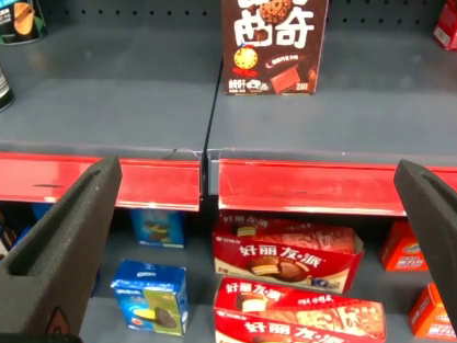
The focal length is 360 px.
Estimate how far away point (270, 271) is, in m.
0.611
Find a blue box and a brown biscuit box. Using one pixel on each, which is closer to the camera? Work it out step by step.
Blue box: at (157, 224), depth ≈ 65.9 cm
Brown biscuit box: at (274, 13), depth ≈ 28.8 cm
Comparison: 28.8 < 65.9
Answer: brown biscuit box
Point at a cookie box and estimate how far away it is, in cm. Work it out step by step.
Location: (320, 329)
Opposite edges: (215, 310), (383, 340)
Size in pixels = √((383 − 215)² + (340 − 310)²) = 171 px
Physical size ≈ 22.4 cm
Depth = focal length × physical size / size in pixels = 360 × 22.4 / 171 = 47.2 cm
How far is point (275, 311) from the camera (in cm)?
48.5
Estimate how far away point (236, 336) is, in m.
0.523
